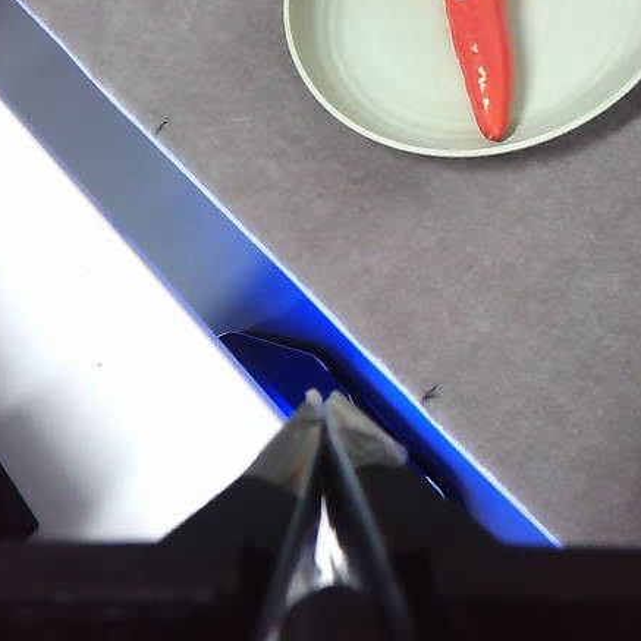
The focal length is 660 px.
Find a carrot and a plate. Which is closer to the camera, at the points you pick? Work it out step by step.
Carrot: pixel (477, 25), depth ~ 32.2 cm
Plate: pixel (358, 56), depth ~ 36.4 cm
Compare the depths: 32.2 < 36.4
Answer: carrot
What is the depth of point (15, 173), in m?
0.406
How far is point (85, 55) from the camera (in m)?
0.410
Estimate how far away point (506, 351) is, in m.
0.307
